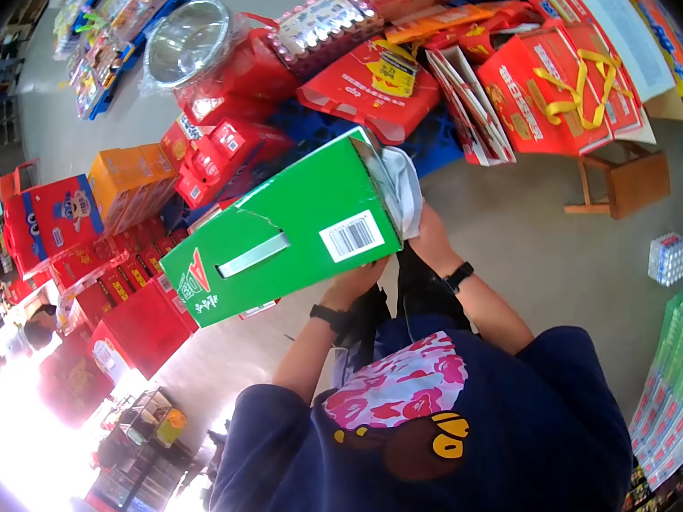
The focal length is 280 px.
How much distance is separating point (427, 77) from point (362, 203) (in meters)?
0.820

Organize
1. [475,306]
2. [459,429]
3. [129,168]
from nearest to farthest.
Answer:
[459,429], [475,306], [129,168]

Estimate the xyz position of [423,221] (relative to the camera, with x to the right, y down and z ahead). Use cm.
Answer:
(13.9, -6.0, 45.2)

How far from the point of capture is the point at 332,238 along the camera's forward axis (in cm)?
28.5

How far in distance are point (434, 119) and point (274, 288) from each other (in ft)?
3.065

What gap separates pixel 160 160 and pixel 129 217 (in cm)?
28.3

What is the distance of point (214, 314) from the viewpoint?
0.363 metres

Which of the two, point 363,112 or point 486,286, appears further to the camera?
point 363,112

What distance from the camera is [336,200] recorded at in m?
0.271

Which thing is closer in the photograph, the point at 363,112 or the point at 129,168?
the point at 363,112

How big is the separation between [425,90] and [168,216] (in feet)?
4.629

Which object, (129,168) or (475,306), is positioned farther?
(129,168)

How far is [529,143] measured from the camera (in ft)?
1.966

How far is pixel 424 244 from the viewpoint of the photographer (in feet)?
1.447

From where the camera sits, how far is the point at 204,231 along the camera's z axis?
31.6 centimetres

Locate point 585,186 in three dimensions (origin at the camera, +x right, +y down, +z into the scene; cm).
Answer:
(100.3, -31.7, 78.0)

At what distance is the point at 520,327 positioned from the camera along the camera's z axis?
35.2 cm

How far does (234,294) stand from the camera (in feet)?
1.125

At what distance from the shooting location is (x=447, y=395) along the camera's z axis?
219 millimetres

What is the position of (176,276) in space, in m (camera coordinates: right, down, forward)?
(-0.243, 0.026, 0.354)

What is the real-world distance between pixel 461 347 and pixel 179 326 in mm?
699

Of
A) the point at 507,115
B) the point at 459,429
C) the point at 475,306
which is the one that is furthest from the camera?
the point at 507,115

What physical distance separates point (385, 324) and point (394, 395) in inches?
12.21
